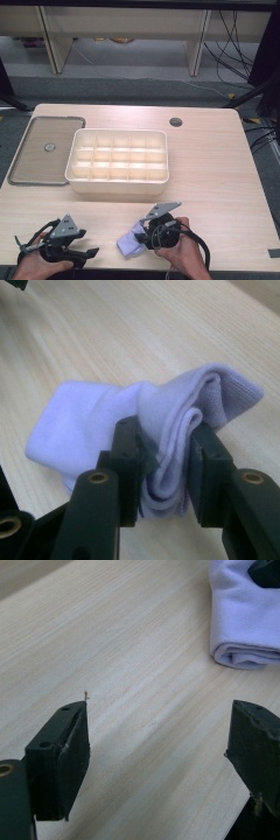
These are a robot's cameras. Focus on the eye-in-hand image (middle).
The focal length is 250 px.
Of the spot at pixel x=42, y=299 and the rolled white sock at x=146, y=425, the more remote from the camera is the spot at pixel x=42, y=299.
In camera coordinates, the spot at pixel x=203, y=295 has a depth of 0.158 m.
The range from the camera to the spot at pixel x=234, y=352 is 0.140 m.
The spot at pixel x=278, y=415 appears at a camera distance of 0.124 m.
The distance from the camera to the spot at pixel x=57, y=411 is 0.102 m.
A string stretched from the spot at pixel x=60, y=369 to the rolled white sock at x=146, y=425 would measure 0.094 m.
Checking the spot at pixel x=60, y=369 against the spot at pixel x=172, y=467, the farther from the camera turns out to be the spot at pixel x=60, y=369.
